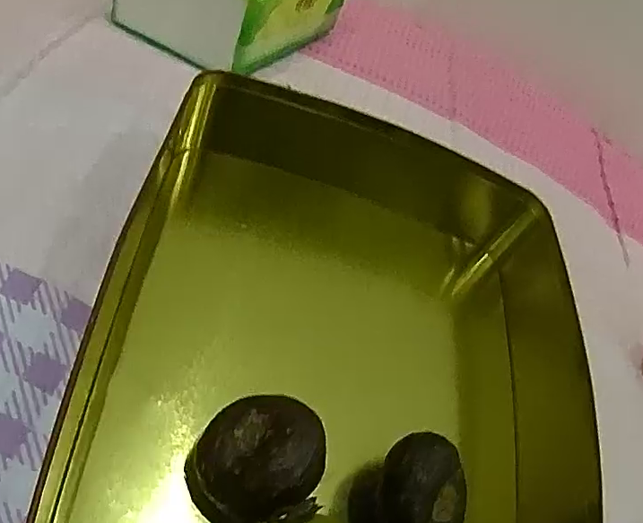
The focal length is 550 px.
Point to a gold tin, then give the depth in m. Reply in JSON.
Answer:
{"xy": [378, 228], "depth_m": 0.268}

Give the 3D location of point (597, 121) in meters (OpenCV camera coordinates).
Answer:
(0.271, -0.149, 0.481)

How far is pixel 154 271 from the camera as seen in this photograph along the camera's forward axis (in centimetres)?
20.6

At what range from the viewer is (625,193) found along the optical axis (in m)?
0.438

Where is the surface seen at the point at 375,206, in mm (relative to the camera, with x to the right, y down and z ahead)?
(27, -28, 277)

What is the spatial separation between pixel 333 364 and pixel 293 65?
0.218 m

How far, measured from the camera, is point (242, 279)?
0.219 m

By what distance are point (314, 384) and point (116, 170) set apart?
0.128 m

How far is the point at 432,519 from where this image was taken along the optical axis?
16.2cm

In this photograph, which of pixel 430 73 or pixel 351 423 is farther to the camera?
pixel 430 73

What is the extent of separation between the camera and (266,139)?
0.251 meters

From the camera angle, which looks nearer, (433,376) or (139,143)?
(433,376)

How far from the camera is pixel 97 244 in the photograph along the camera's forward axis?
206 mm

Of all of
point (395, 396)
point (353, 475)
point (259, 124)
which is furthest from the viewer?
point (259, 124)

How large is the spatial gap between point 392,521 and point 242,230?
5.22 inches

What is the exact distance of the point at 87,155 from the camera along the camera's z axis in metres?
0.235

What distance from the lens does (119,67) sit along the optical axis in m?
0.287

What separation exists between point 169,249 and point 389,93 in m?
0.217
